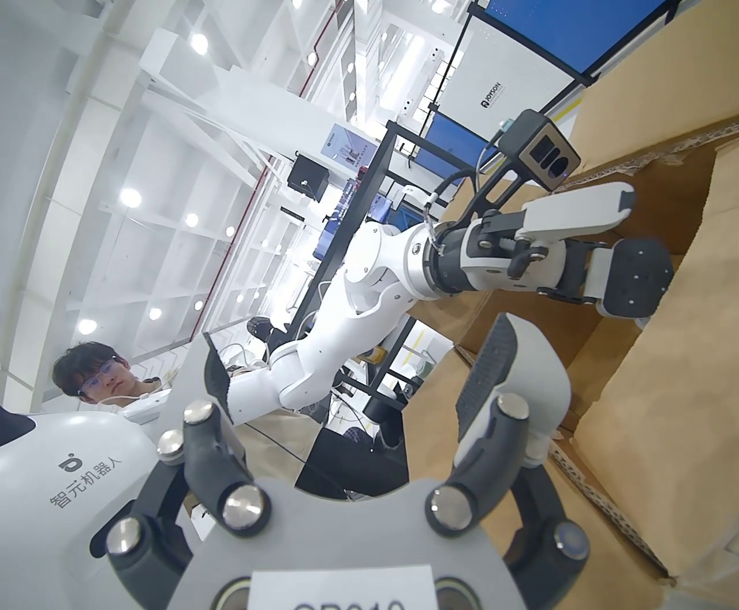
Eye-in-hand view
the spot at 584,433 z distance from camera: 6.2 inches
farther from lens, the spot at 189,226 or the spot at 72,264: The spot at 189,226
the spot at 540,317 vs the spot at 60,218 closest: The spot at 540,317
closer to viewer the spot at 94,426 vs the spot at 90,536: The spot at 90,536
